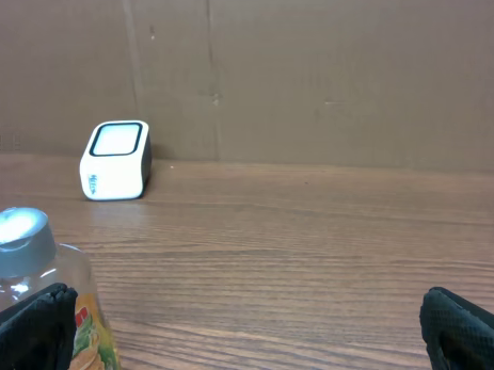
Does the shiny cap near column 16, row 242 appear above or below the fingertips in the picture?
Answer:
above
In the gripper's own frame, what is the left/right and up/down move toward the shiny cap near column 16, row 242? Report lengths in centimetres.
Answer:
12.2 to the left, 3.1 down
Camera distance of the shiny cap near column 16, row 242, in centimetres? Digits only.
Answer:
17.3
